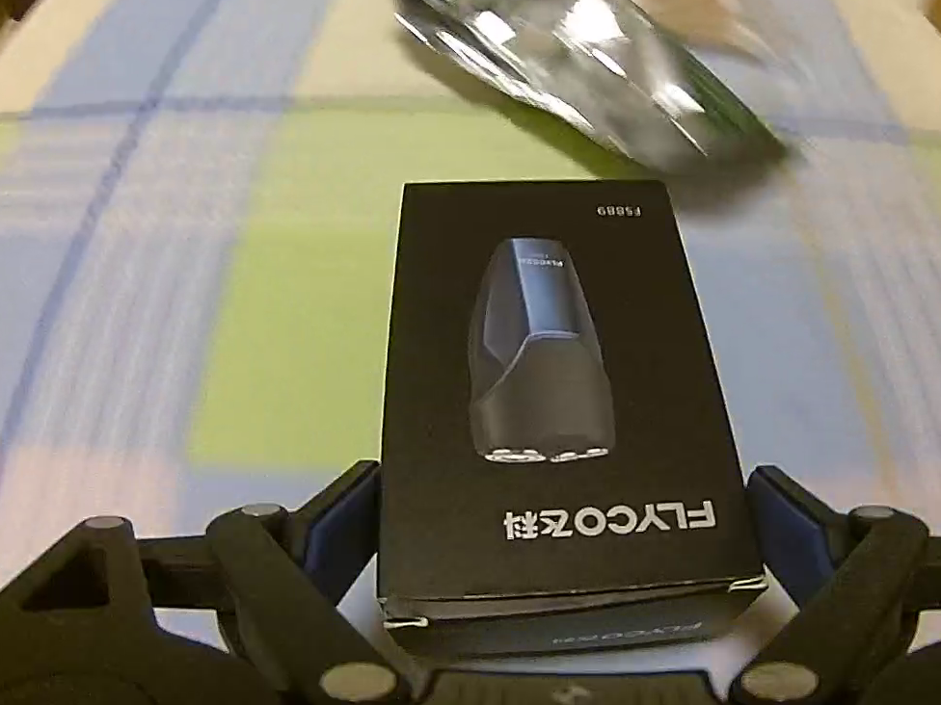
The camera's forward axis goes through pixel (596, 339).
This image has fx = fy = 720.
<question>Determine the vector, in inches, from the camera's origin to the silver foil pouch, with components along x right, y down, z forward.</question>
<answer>(0.1, -3.6, 10.8)</answer>
